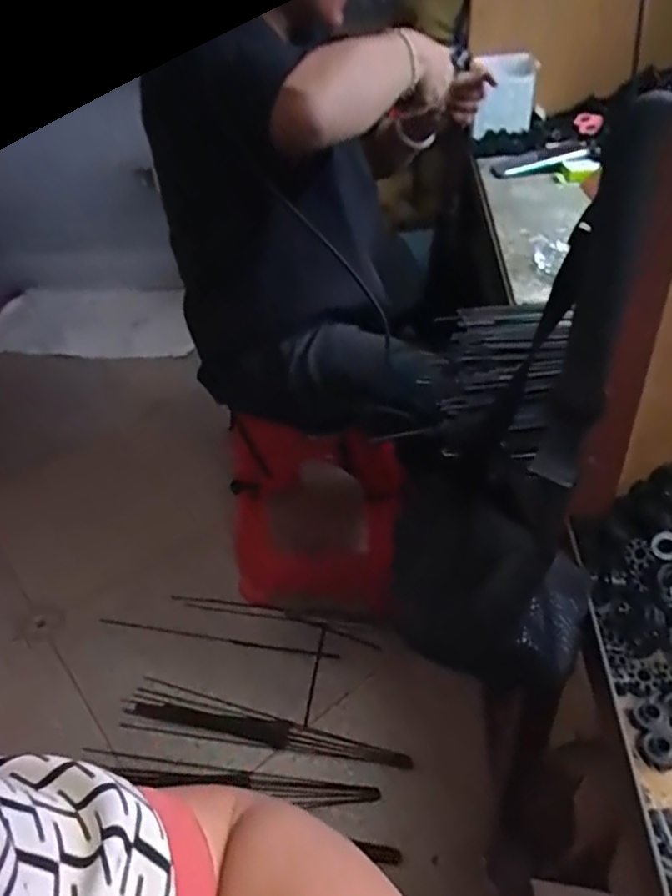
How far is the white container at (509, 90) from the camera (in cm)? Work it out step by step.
Opposite edges: (509, 53), (509, 133)
True span ≈ 16.3 cm
Span in pixels = 133 − 53 = 80 px
Focal length ≈ 640 px
Depth = focal length × true span / span in pixels = 640 × 16.3 / 80 = 130.4 cm
